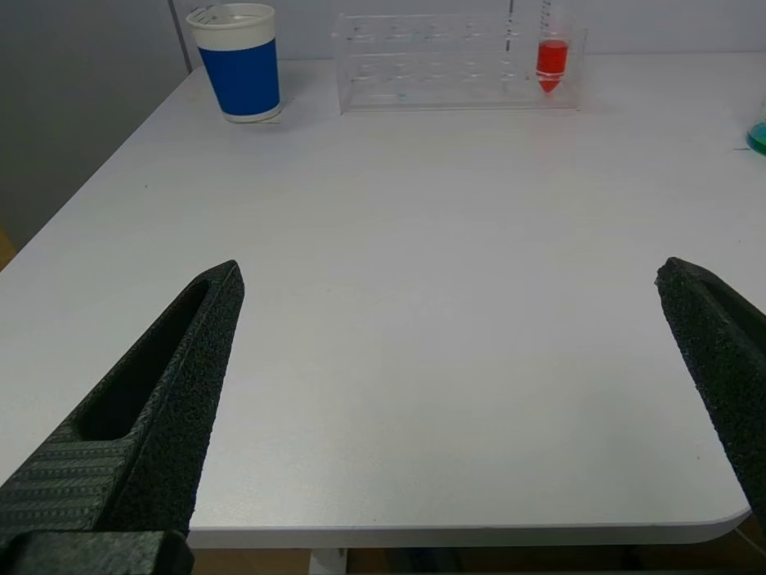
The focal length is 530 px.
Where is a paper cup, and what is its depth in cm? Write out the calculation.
Location: (235, 43)
Opposite edges: (204, 65), (277, 60)
Size in pixels = √((277 − 204)² + (65 − 60)²) = 73 px
Actual size ≈ 6.6 cm
Depth = focal length × actual size / size in pixels = 530 × 6.6 / 73 = 47.9 cm
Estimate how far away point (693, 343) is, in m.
0.109
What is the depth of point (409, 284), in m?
0.328
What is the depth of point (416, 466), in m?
0.234
